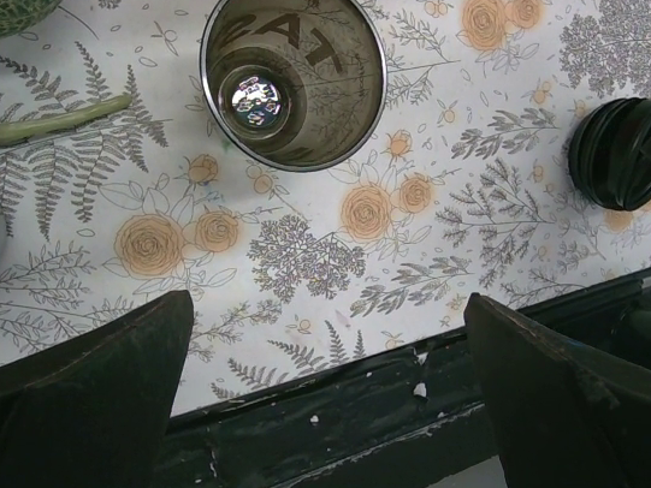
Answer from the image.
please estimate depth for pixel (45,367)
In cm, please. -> 8.5 centimetres or so.
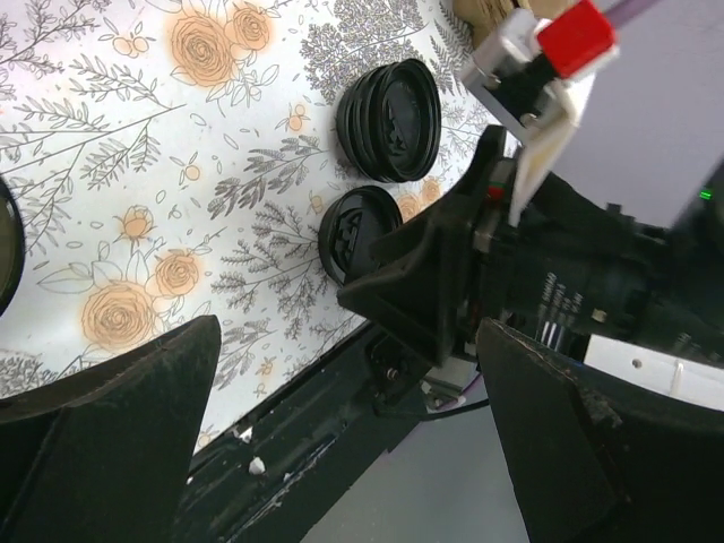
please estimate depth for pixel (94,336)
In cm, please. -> 25.0 centimetres or so.
